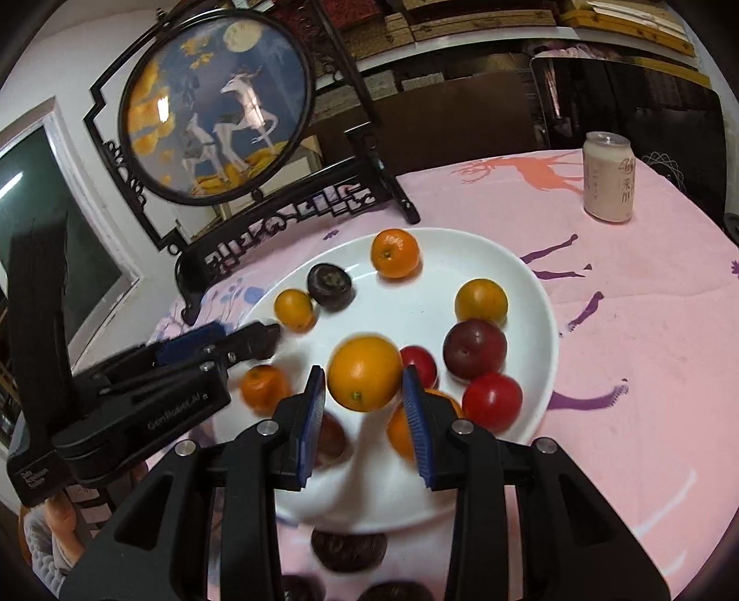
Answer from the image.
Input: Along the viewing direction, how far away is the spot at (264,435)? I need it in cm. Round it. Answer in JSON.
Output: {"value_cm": 7}
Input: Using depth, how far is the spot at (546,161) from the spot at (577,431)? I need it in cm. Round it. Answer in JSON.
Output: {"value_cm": 42}
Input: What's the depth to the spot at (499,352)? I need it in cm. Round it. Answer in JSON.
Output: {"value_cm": 14}
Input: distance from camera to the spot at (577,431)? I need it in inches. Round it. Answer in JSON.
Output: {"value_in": 5}
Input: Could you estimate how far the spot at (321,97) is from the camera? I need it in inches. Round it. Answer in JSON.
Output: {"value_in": 37}
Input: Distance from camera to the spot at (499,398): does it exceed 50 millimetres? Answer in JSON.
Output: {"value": true}
